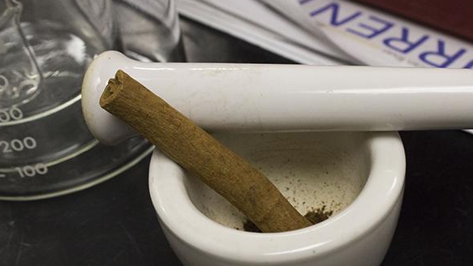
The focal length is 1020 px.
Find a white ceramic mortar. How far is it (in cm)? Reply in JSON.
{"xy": [298, 254], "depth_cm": 33.3}
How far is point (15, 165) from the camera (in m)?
0.437
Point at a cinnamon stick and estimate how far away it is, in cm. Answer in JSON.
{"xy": [200, 154], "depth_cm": 36.2}
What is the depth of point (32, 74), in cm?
46.1
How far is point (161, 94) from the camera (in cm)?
37.2
